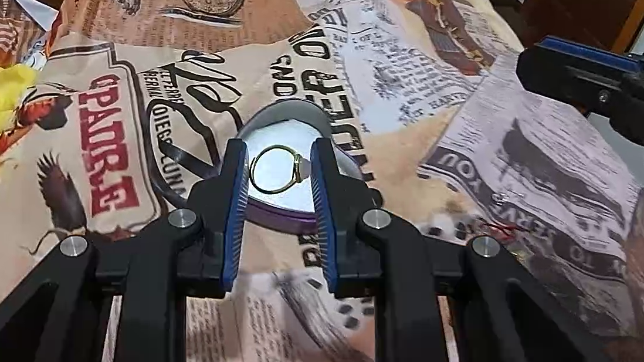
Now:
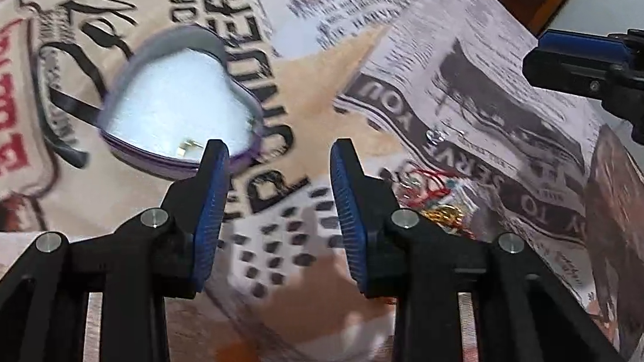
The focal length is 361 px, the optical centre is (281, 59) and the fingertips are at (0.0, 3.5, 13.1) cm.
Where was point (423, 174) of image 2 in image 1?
[490, 227]
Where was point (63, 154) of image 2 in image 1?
[170, 199]
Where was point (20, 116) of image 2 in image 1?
[131, 161]
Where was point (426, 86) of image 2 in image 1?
[491, 157]
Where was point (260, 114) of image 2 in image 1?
[359, 177]
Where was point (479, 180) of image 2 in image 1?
[535, 233]
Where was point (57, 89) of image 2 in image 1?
[168, 141]
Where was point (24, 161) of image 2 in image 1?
[134, 201]
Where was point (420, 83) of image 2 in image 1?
[486, 154]
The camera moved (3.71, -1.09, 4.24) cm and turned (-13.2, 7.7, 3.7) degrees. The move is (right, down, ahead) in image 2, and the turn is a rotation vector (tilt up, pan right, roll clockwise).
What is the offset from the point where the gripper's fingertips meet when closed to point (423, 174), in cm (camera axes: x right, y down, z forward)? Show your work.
Match in image 1: (490, 227)
Lens distortion: too large to triangulate
Depth by eye ~ 20.0 cm
Right of the camera ~ 8.7 cm
Down from the camera ~ 7.0 cm
Offset = (right, down, depth) - fingertips = (8.7, 7.0, 20.0) - (0.0, 3.5, 13.1) = (8.7, 3.5, 6.9) cm
Between the fingers? no
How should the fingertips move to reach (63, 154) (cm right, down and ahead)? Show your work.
Match in image 1: (170, 199)
Lens distortion: too large to triangulate
Depth by eye ~ 20.2 cm
Right of the camera ~ -14.4 cm
Down from the camera ~ 6.3 cm
Offset = (right, down, depth) - fingertips = (-14.4, 6.3, 20.2) - (0.0, 3.5, 13.1) = (-14.4, 2.8, 7.1) cm
Between the fingers? no
